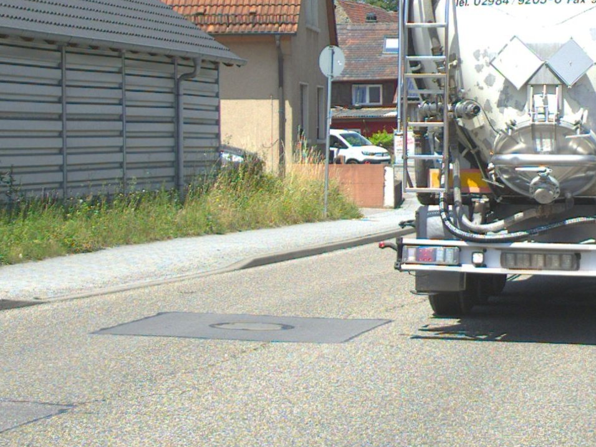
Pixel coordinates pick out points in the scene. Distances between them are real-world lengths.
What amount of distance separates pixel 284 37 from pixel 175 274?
79.8 ft

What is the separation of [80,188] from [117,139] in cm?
171

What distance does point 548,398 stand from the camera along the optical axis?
1374 cm

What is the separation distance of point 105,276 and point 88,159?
740 cm

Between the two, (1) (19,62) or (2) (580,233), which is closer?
(2) (580,233)

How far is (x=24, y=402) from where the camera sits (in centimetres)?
1301

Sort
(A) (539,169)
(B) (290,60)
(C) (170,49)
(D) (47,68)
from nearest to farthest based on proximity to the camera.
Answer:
(A) (539,169) → (D) (47,68) → (C) (170,49) → (B) (290,60)

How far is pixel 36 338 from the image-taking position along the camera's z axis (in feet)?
56.3

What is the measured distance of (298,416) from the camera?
1269 cm

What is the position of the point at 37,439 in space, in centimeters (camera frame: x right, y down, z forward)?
(-139, 114, 1142)

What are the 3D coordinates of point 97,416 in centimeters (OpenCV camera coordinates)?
(-116, 111, 1243)

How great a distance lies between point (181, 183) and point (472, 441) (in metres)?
24.7

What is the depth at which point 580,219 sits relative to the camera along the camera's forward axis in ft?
55.8

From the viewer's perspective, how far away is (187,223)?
3191cm

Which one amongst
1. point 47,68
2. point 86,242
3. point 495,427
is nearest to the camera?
point 495,427

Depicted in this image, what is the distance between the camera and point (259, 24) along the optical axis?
1918 inches

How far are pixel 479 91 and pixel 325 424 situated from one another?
202 inches

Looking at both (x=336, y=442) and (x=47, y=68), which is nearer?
(x=336, y=442)

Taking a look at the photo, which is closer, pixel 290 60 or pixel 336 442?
pixel 336 442

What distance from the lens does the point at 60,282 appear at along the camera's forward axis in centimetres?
2314

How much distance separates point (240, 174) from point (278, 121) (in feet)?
38.1

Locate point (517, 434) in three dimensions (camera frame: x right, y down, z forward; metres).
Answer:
(1.23, 1.17, 11.93)

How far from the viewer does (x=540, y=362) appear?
52.1 feet
